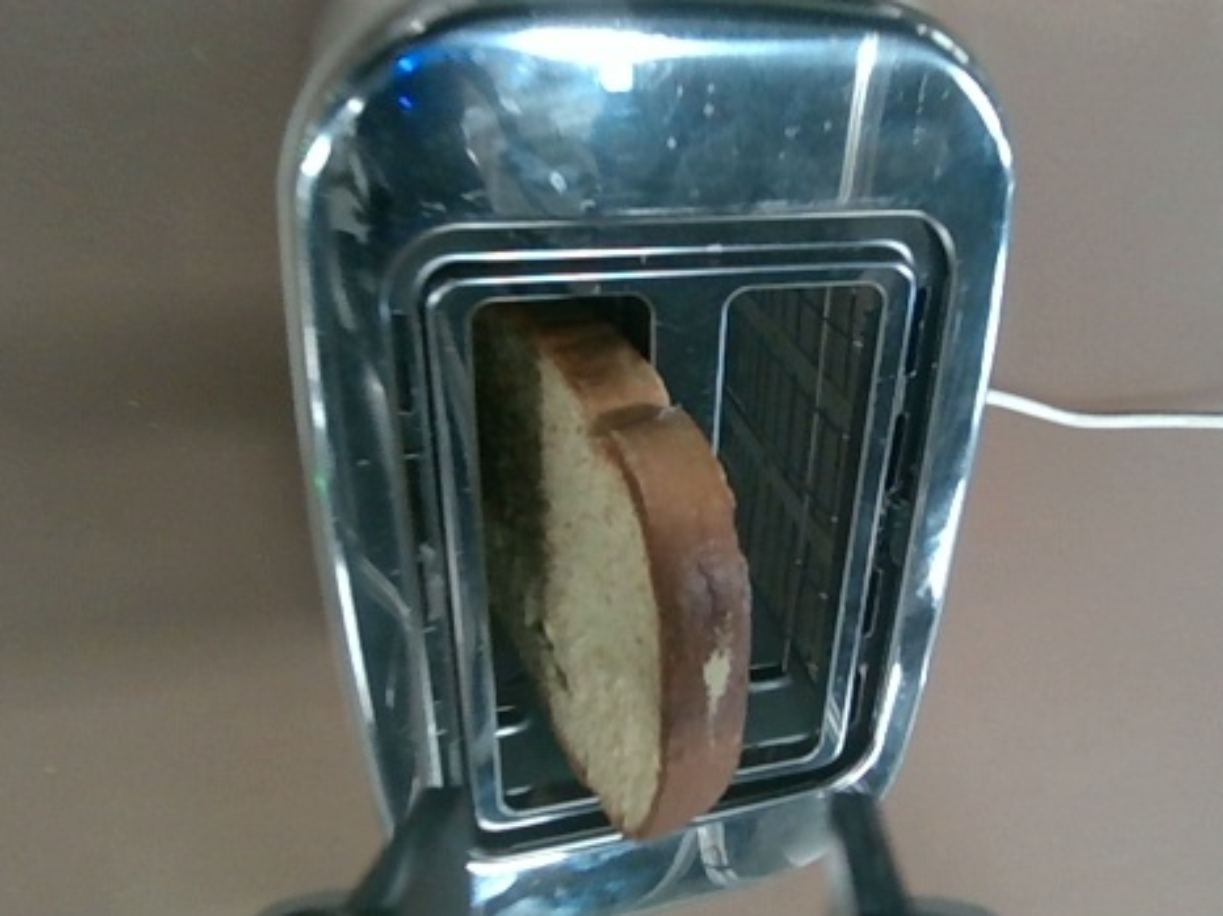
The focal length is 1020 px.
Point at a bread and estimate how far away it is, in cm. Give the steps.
Position in the image: (625, 602)
Edge pixels: (590, 314), (646, 839)
Size in the image = √((646 - 590)² + (839 - 314)²) = 528 px
Real size ≈ 11.1 cm
Depth = focal length × real size / size in the image = 1020 × 11.1 / 528 = 21.4 cm
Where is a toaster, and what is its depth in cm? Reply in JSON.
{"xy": [639, 129], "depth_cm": 18.7}
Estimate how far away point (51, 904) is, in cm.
45.1
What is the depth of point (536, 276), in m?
0.20
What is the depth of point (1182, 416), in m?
0.52
